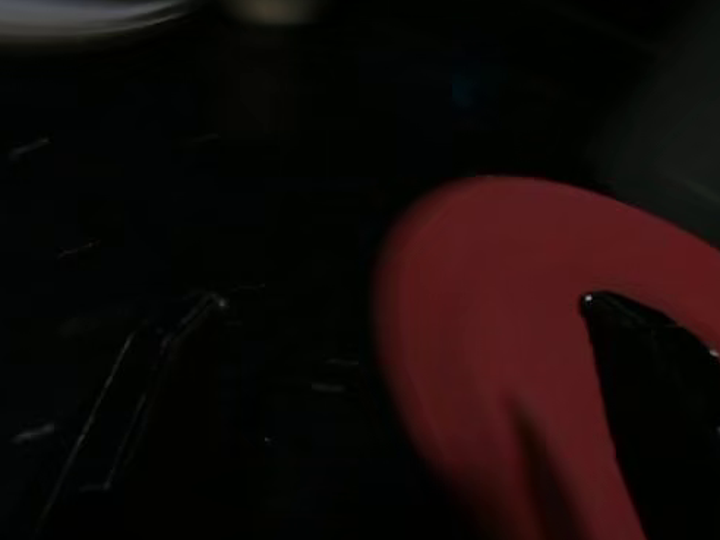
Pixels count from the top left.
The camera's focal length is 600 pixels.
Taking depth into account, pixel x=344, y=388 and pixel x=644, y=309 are 10.2 cm apart.
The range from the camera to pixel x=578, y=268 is 26.9 cm.
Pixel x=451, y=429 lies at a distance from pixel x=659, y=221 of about 18.6 cm.
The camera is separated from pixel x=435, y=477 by 16.6 cm.
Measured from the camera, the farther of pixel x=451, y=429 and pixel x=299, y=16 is pixel x=299, y=16.
